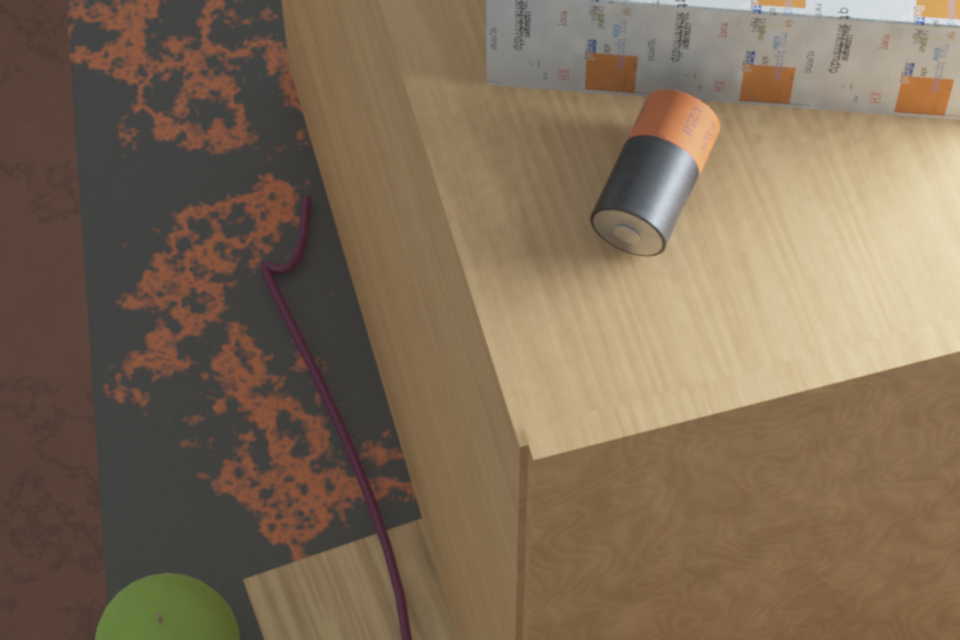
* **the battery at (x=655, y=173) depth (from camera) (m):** 1.09
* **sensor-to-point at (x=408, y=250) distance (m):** 1.30
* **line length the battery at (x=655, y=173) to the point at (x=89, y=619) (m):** 1.44
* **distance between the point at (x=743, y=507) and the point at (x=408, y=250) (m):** 0.22
